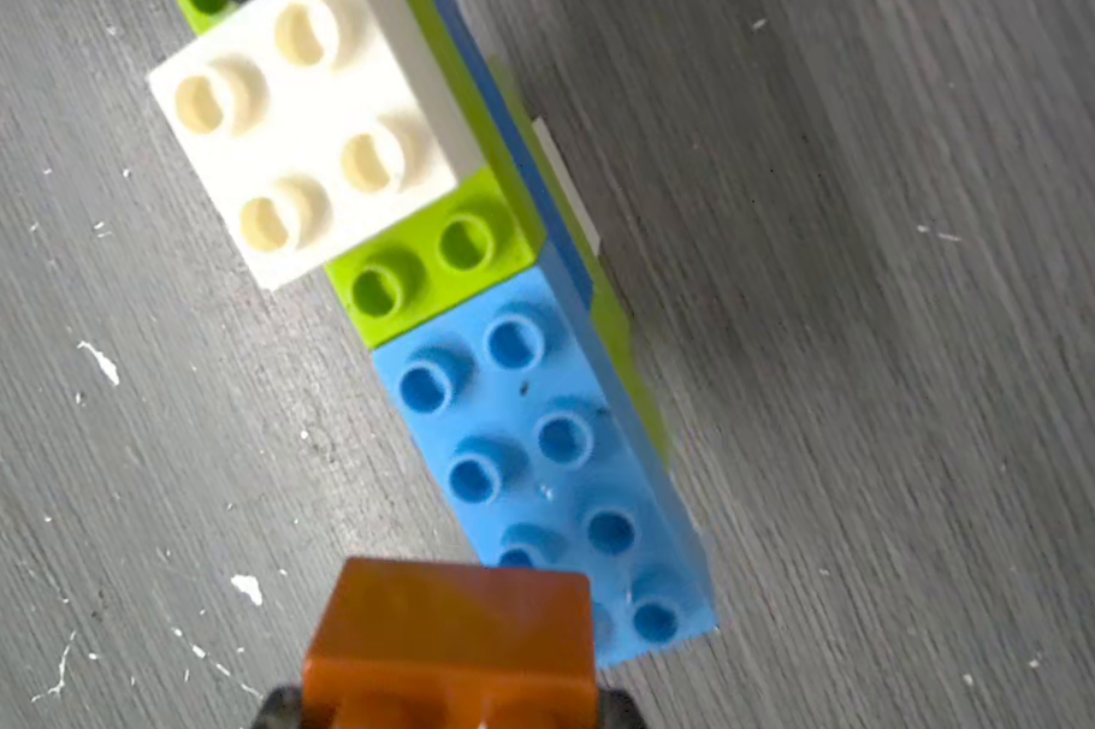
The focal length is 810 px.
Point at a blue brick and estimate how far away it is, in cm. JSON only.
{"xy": [507, 387], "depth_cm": 12.0}
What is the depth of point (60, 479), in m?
0.25
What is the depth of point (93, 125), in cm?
22.5
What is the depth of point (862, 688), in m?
0.20
